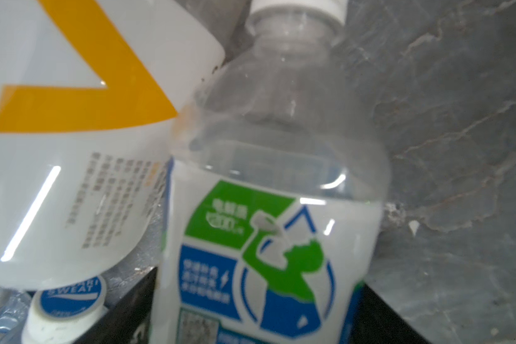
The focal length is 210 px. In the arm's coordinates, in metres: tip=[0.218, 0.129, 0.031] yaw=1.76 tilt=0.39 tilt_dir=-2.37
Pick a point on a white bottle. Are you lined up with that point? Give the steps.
White bottle: at (63, 116)
Spot straight below the gripper: (259, 246)
Error right in the image ≈ -0.038 m
Error up in the image ≈ 0.066 m
Image right, in the arm's axes = (cos(yaw), sin(yaw)) = (cos(1.76), sin(1.76)) = (-0.188, 0.982)
Image up, in the arm's axes = (-sin(yaw), cos(yaw)) = (-0.982, -0.188)
Move = error right · image right + error up · image up = -0.038 · (-0.188, 0.982) + 0.066 · (-0.982, -0.188) = (-0.058, -0.050) m
Target = tip + move = (0.218, 0.129) + (-0.058, -0.050) = (0.160, 0.079) m
Distance to move = √((-0.058)² + (-0.050)²) = 0.077 m
Lined up (within 0.02 m)? 0.077 ≥ 0.02, so no
